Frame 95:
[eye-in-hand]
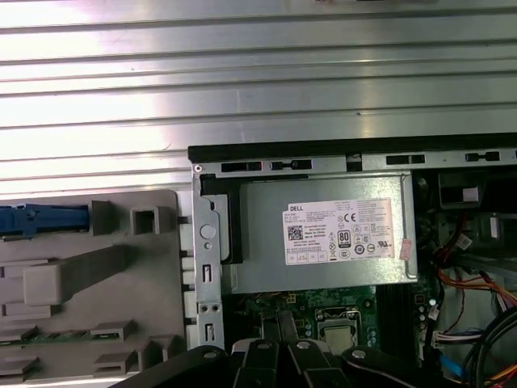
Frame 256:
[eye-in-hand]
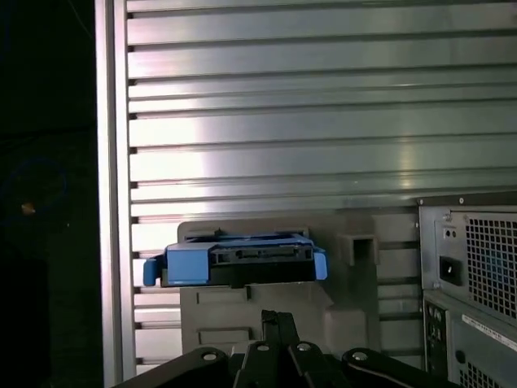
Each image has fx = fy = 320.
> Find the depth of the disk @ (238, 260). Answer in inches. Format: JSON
{"value_in": 8.1}
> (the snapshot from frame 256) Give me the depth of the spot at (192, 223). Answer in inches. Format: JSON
{"value_in": 14.0}
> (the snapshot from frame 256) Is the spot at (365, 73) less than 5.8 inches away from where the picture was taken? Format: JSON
{"value": false}
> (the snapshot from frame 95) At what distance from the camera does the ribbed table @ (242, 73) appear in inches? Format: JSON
{"value_in": 15.2}
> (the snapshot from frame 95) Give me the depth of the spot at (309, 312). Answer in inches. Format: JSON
{"value_in": 14.1}
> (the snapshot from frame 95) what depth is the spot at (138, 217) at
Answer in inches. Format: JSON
{"value_in": 13.3}
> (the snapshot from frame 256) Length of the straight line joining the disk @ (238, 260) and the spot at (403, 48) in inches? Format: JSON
{"value_in": 12.6}
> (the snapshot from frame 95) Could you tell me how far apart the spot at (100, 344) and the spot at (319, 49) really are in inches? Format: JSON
{"value_in": 17.1}
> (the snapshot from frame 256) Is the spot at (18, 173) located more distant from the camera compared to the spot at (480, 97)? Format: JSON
{"value": true}
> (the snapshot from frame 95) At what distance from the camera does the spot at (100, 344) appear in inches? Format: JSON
{"value_in": 14.3}
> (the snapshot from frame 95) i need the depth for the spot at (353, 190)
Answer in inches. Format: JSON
{"value_in": 8.8}
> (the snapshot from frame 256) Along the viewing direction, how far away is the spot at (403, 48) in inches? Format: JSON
{"value_in": 14.5}
